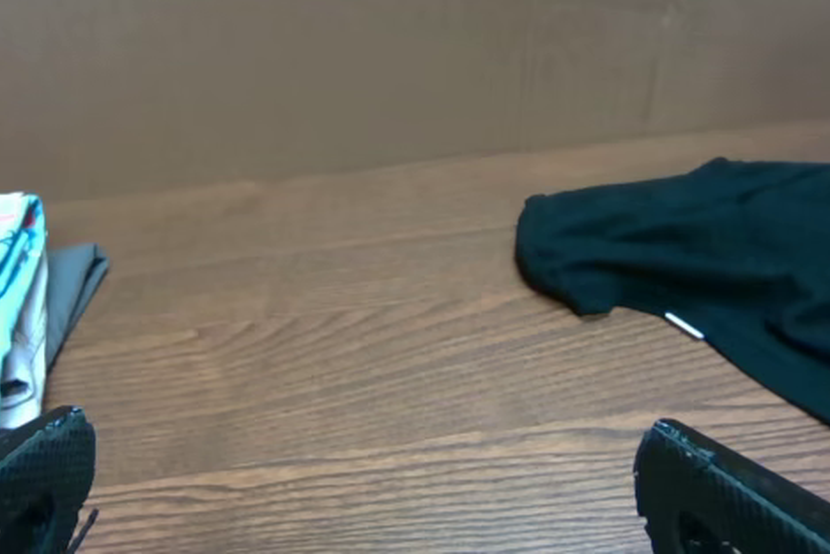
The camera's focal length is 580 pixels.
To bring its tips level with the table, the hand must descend 17 centimetres.
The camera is 25 centimetres above the table.
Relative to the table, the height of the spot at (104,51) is 15 centimetres.
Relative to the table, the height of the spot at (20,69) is 14 centimetres.
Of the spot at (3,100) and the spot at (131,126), the spot at (3,100) is higher.
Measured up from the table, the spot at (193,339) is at 0 centimetres.
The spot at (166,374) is 0 centimetres above the table.
